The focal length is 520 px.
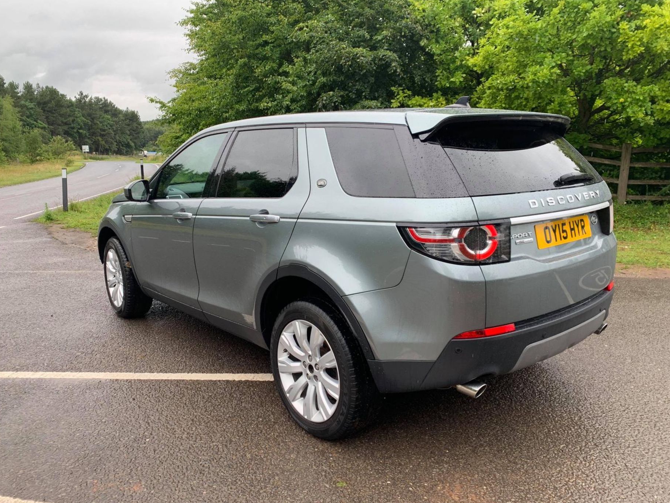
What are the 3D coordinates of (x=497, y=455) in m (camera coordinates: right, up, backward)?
(0.83, -1.04, -2.66)

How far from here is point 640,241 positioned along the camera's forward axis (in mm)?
8747

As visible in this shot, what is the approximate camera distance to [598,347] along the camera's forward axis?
4077 millimetres

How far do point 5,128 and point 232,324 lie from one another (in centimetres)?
8226

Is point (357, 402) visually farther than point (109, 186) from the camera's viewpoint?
No

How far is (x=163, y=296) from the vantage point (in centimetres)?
423

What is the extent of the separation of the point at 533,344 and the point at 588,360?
5.47 feet

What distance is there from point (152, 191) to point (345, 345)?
8.30 ft

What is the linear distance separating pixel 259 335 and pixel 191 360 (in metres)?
1.00

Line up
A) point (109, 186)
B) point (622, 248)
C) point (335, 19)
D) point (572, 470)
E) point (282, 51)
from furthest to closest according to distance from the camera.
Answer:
1. point (109, 186)
2. point (282, 51)
3. point (335, 19)
4. point (622, 248)
5. point (572, 470)

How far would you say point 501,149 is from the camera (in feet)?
8.73

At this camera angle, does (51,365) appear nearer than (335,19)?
Yes

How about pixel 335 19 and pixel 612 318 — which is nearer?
pixel 612 318

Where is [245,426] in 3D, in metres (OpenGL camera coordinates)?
(-0.51, -1.00, -2.98)

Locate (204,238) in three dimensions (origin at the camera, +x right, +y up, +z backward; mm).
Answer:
(-900, 86, -3589)

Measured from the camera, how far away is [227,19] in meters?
17.5

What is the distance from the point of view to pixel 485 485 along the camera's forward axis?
95.4 inches

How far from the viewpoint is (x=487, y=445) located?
2758 mm

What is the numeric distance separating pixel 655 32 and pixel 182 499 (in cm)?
1055

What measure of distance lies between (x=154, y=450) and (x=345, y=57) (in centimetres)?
1199

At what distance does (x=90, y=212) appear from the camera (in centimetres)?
1363

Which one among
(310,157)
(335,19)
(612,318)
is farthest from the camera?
(335,19)

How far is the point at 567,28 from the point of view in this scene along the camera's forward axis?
32.9 ft
